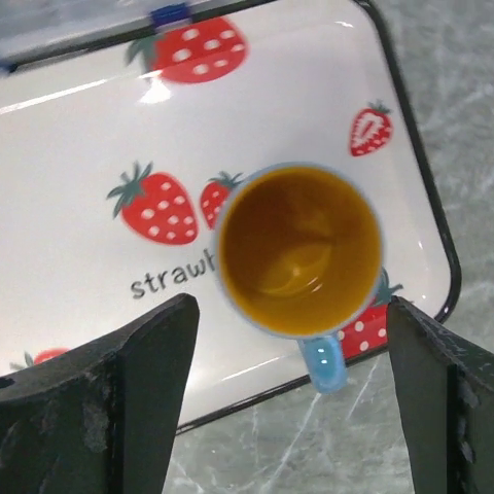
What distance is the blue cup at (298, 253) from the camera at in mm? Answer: 314
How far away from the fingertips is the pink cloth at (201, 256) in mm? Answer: Not in this picture
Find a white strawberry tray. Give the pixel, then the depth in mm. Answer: (29, 278), 300mm
